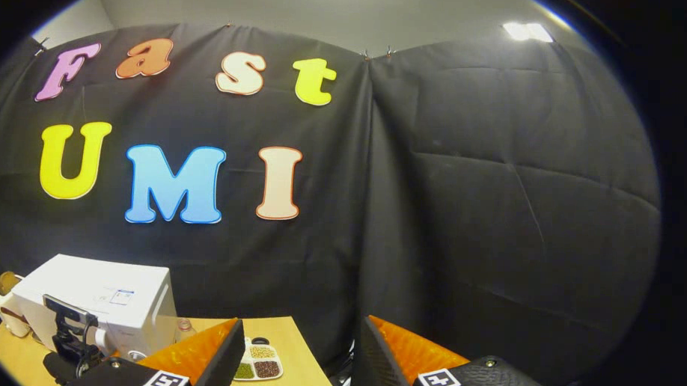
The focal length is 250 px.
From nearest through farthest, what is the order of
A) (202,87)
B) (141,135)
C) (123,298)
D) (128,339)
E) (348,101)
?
(128,339), (123,298), (141,135), (202,87), (348,101)

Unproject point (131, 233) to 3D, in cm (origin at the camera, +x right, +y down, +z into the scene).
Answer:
(-65.1, 12.1, 51.8)

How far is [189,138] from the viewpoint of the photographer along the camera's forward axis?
64.2cm

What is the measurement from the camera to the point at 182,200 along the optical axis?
62.4cm

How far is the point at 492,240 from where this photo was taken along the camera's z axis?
1.795ft

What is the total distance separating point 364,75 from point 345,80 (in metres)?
0.143

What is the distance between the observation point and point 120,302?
269 mm

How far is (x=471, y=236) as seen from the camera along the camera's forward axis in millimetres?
599

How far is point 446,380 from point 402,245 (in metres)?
0.747

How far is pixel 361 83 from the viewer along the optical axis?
1.038 m

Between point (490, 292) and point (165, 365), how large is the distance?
0.702m

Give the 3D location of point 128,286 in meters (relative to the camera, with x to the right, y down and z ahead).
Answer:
(-0.473, 0.224, 0.331)

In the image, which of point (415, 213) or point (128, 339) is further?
point (415, 213)

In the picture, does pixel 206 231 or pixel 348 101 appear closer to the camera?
pixel 206 231

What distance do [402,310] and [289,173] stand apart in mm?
663

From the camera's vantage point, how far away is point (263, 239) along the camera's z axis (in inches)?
29.72

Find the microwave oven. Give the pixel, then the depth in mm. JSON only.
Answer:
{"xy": [110, 304], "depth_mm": 249}

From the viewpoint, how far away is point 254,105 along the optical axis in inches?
30.32
